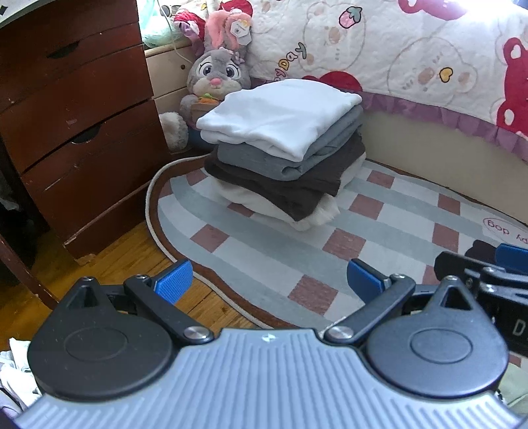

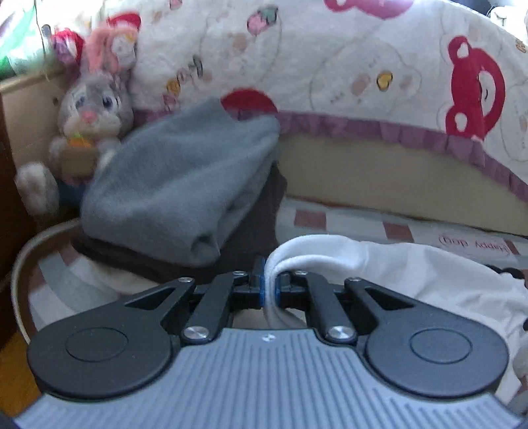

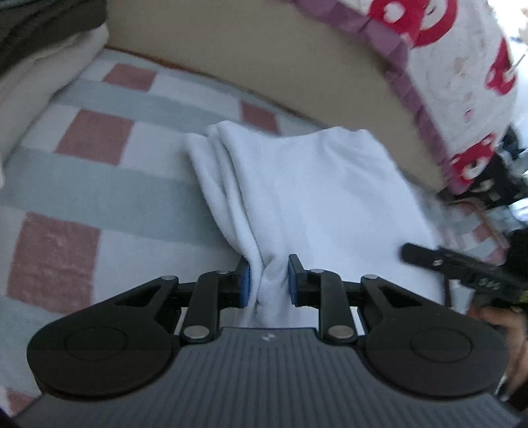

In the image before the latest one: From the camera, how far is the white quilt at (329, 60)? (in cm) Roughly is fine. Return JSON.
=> {"answer_cm": 41}
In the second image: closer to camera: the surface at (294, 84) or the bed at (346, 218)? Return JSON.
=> {"answer": "surface at (294, 84)"}
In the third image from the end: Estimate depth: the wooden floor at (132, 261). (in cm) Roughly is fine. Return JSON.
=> {"answer_cm": 48}
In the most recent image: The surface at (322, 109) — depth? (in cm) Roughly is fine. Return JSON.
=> {"answer_cm": 48}
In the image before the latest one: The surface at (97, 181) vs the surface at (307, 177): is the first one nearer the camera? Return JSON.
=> {"answer": true}
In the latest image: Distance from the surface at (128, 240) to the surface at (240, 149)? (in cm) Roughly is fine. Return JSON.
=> {"answer_cm": 11}
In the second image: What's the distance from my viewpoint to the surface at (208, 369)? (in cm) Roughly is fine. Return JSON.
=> {"answer_cm": 5}
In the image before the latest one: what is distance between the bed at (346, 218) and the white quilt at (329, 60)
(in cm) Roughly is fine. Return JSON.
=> {"answer_cm": 34}
